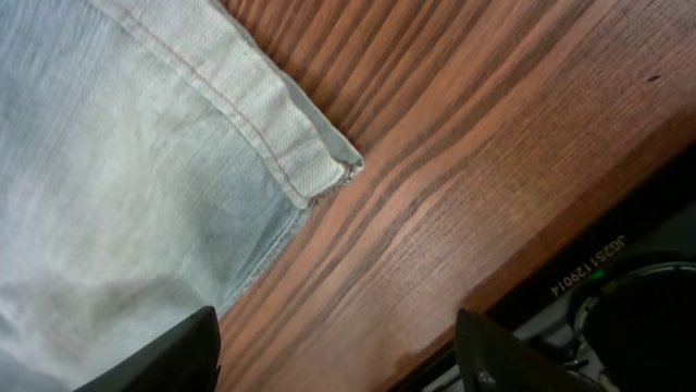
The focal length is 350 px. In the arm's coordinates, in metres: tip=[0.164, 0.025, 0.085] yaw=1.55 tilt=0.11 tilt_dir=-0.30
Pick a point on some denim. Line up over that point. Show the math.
Denim: pixel (175, 156)
Going straight down, the gripper lands at: (350, 182)
Gap right in the picture ≈ -0.085 m
Gap up in the picture ≈ 0.007 m
Picture right, in the arm's axes = (cos(yaw), sin(yaw)) = (cos(1.55), sin(1.55)) = (0.021, 1.000)
Picture up, in the arm's axes = (-sin(yaw), cos(yaw)) = (-1.000, 0.021)
Move = gap right × picture right + gap up × picture up = -0.085 × (0.021, 1.000) + 0.007 × (-1.000, 0.021) = (-0.009, -0.085) m
New position = tip + move = (0.164, 0.025) + (-0.009, -0.085) = (0.155, -0.060) m
Length of the move = √((-0.009)² + (-0.085)²) = 0.085 m
Lined up to begin with (within 0.02 m)? 0.085 ≥ 0.02, so no
